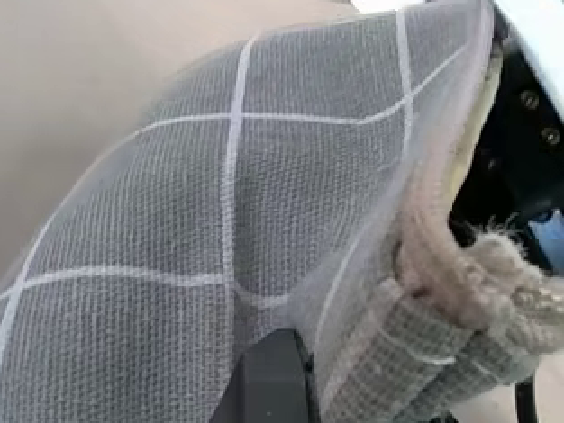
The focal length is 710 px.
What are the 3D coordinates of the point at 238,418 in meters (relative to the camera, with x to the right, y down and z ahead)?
(-0.004, 0.020, 0.068)

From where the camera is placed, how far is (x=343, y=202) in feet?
0.399

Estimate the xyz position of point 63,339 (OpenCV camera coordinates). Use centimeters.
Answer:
(-3.2, 1.9, 10.1)

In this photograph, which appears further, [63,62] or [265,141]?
[63,62]

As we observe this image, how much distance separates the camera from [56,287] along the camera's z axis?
0.109 m

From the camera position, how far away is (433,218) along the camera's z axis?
62 mm

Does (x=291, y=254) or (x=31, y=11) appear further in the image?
(x=31, y=11)

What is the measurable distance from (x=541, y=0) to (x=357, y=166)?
0.037 metres

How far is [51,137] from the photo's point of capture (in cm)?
20.0

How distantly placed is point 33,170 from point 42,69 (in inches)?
1.96

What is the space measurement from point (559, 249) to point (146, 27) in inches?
7.64

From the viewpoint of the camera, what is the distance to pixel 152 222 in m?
0.121

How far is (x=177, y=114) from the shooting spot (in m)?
0.143

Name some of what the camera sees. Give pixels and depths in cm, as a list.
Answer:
- grey plaid pouch (161, 407): 9.7 cm

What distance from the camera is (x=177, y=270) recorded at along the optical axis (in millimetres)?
114

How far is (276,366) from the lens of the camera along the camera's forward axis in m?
0.077

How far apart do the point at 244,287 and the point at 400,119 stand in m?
0.042

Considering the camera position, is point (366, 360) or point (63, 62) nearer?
point (366, 360)
